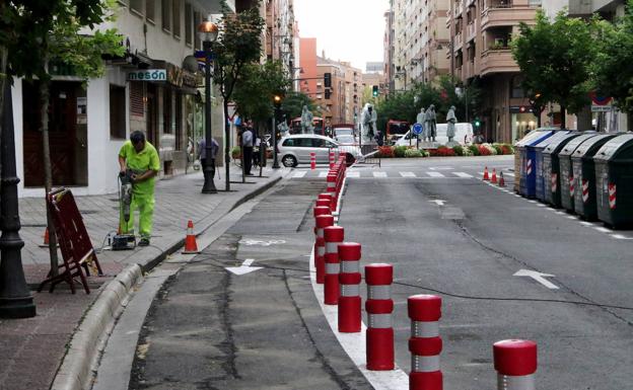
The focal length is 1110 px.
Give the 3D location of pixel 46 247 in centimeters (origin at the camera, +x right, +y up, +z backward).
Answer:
(-365, -71, -1500)

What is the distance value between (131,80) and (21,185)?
546cm

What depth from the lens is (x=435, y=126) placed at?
2817 inches

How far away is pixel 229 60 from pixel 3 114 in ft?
77.7

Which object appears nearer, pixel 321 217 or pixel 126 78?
pixel 321 217

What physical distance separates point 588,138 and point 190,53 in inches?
867

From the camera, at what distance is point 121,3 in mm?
28828

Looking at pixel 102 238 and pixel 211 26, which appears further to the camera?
pixel 211 26

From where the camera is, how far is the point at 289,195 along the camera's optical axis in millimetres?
30188

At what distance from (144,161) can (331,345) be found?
24.6 feet

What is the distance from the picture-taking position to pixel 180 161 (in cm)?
3966

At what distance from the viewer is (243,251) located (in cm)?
1587

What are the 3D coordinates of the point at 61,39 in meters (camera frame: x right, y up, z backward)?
(-2.59, 1.59, -11.28)

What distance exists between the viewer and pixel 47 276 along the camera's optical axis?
1165 centimetres

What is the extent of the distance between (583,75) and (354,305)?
110ft

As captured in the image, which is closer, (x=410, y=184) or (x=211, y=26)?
(x=211, y=26)

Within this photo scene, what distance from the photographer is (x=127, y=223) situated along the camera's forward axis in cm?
1511

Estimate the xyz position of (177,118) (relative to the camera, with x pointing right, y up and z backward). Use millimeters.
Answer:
(-5016, 2773, -39906)

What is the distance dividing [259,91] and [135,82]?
643 cm

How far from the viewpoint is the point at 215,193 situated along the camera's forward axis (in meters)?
28.1

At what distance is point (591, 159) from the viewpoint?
21.0m

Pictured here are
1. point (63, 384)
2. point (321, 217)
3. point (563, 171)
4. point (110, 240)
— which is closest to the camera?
point (63, 384)

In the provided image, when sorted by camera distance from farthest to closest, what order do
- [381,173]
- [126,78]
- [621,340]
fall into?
[381,173]
[126,78]
[621,340]
